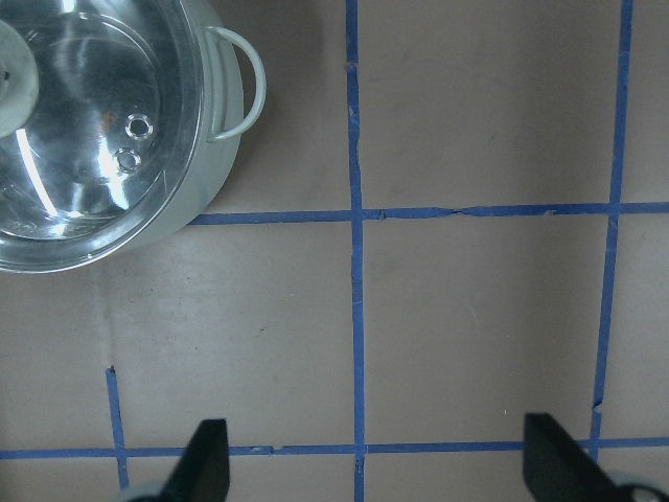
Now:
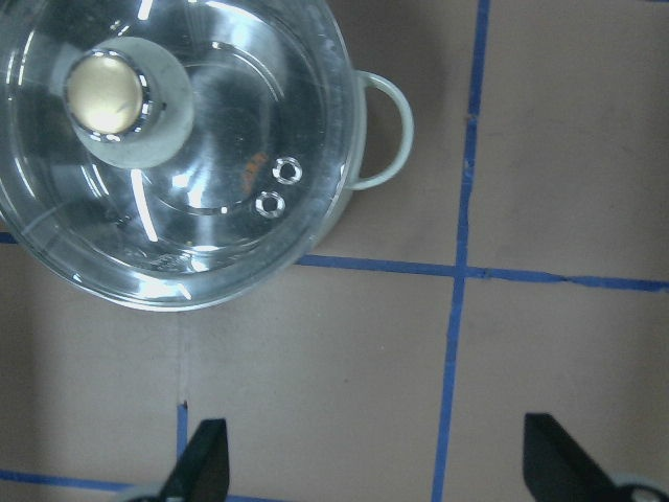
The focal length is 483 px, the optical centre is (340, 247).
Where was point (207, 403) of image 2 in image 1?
[133, 365]
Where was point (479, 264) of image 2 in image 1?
[373, 206]
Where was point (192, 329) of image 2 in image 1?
[109, 297]
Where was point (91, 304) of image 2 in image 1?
[7, 283]
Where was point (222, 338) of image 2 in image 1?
[139, 302]
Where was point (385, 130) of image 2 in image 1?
[269, 84]
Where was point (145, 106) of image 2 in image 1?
out of view
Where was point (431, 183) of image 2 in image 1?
[319, 132]
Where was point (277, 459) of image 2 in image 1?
[208, 410]
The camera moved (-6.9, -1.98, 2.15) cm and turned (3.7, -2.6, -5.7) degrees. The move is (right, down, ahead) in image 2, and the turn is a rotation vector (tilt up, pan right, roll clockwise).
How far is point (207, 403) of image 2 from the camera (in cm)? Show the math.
Match in image 1: (133, 365)
Lens distortion: small
Without the rotation = (133, 365) rotated by (-3.7, 2.6, 5.7) degrees = (143, 376)
Disparity in x = 143 - 207 = -64 px
Pixels from centre = 143 - 340 = -197 px
Depth = (focal length * move right - pixels from centre * move ahead) / disparity = (483 * (-6.9) - (-197) * 2.15) / (-64) = (-3332.7 - (-423.55)) / (-64) = -2909.15 / (-64) = 45.5 cm
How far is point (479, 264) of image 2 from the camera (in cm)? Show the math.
Match in image 1: (373, 206)
Lens distortion: small
Without the rotation = (373, 206) rotated by (-3.7, 2.6, 5.7) degrees = (397, 242)
Disparity in x = 397 - 479 = -82 px
Pixels from centre = 397 - 340 = 57 px
Depth = (focal length * move right - pixels from centre * move ahead) / disparity = (483 * (-6.9) - 57 * 2.15) / (-82) = (-3332.7 - 122.55) / (-82) = -3455.25 / (-82) = 42.1 cm
